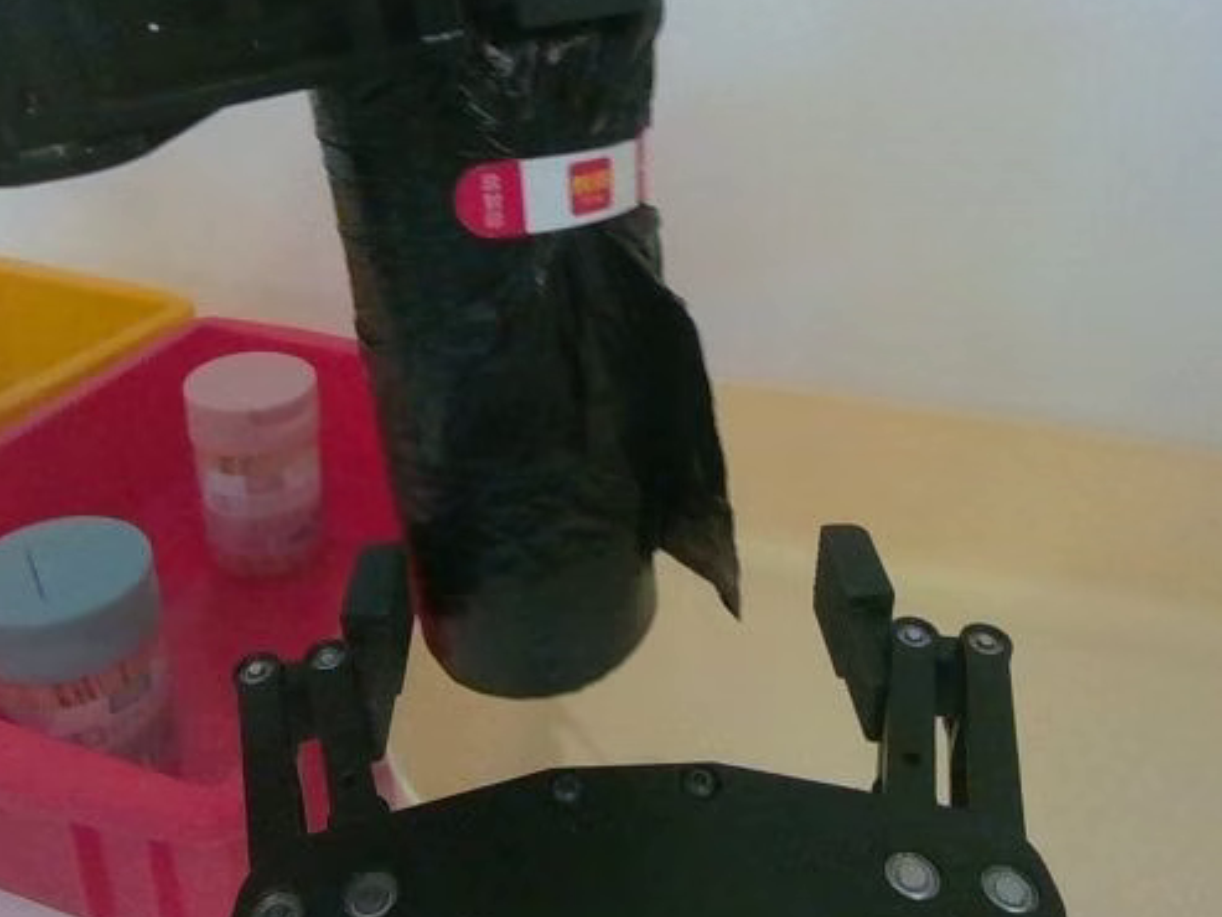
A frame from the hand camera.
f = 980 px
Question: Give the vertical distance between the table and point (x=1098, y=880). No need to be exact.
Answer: approximately 0 mm

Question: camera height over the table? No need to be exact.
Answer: approximately 269 mm

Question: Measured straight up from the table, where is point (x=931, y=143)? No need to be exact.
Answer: approximately 172 mm

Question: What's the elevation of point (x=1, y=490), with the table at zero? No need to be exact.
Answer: approximately 54 mm

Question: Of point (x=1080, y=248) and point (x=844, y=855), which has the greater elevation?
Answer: point (x=844, y=855)

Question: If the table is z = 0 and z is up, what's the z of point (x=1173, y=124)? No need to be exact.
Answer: approximately 191 mm

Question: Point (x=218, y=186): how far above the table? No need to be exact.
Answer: approximately 106 mm

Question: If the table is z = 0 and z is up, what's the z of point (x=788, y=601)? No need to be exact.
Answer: approximately 0 mm

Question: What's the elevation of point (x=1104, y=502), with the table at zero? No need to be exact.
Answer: approximately 46 mm

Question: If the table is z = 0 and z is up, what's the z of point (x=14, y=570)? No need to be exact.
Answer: approximately 87 mm

